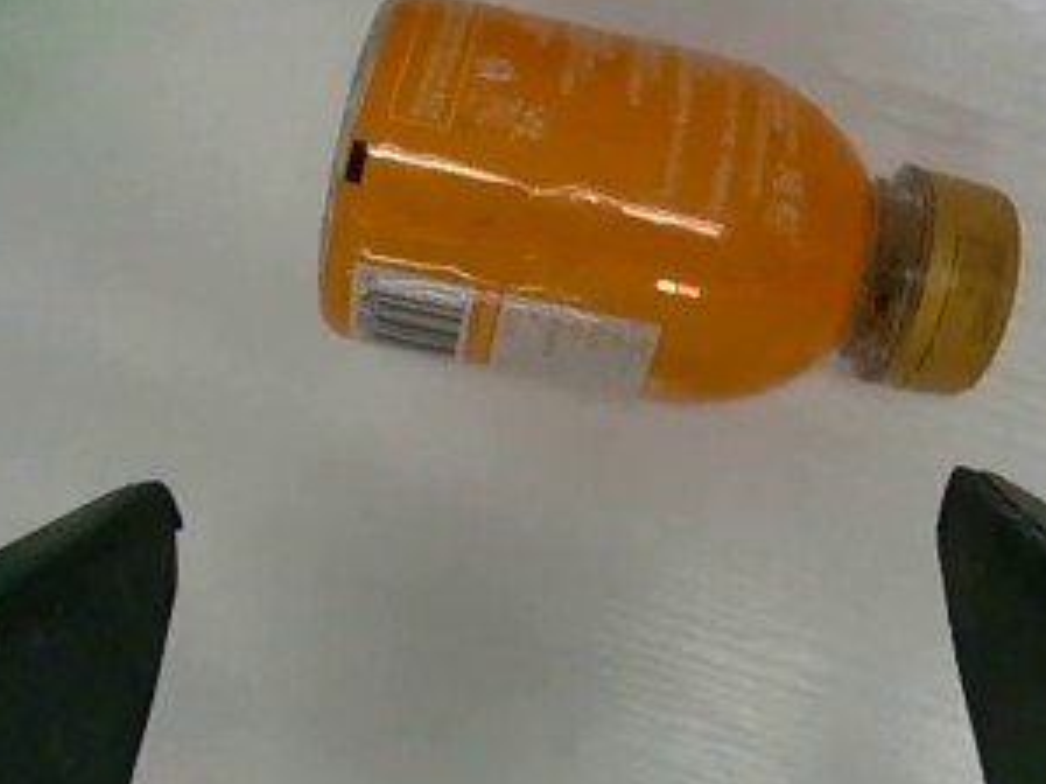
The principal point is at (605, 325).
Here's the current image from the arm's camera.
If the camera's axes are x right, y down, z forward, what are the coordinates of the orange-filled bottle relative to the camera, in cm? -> (-0.4, -1.8, 21.6)
